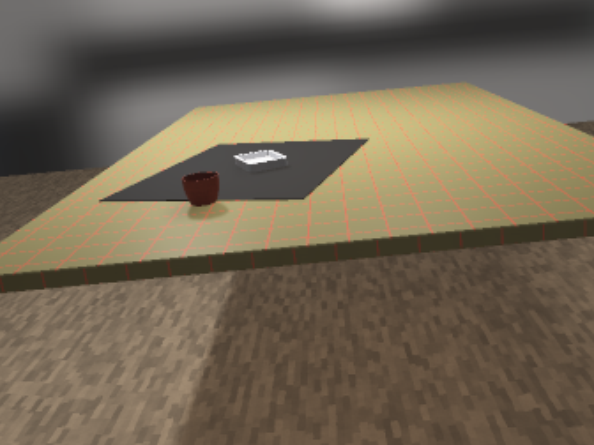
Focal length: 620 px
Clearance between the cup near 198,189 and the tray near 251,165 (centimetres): 18.1
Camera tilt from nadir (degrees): 72
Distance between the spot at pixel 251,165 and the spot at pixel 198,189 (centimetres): 24.3
